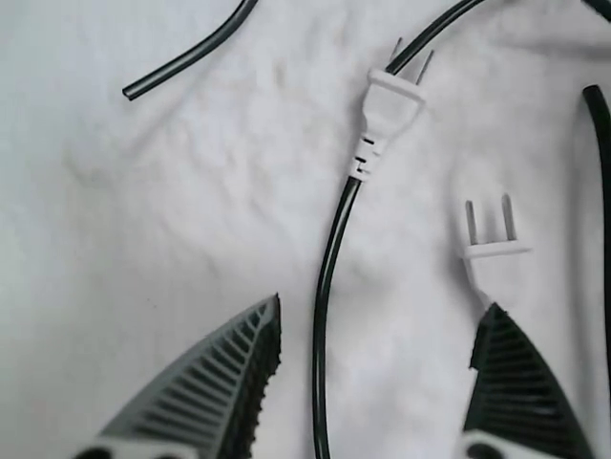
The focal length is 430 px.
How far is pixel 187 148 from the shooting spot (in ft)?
0.573

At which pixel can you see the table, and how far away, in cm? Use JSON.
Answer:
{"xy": [144, 220], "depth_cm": 17.5}

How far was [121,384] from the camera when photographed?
17.1cm

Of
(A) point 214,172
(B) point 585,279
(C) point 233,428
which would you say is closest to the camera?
(C) point 233,428

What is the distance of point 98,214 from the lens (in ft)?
0.587

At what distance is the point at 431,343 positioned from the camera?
153mm

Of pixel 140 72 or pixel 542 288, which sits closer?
pixel 542 288

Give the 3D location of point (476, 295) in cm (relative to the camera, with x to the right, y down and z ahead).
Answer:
(6.0, 2.2, 15.2)

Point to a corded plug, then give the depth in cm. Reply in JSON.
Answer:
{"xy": [390, 96], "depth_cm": 15.2}

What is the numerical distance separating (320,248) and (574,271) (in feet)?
0.288

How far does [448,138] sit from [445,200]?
0.023 meters

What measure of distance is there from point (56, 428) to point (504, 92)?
21.7cm

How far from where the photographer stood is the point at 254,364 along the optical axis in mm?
100

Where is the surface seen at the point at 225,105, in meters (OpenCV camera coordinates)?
(-0.032, -0.050, 0.174)

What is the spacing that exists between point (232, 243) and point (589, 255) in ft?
0.417

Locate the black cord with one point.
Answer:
(325, 288)

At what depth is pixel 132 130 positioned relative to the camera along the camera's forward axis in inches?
7.06

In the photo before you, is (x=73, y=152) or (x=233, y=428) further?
(x=73, y=152)

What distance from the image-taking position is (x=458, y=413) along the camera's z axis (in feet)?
0.491

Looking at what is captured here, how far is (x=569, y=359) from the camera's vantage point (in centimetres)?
14.6
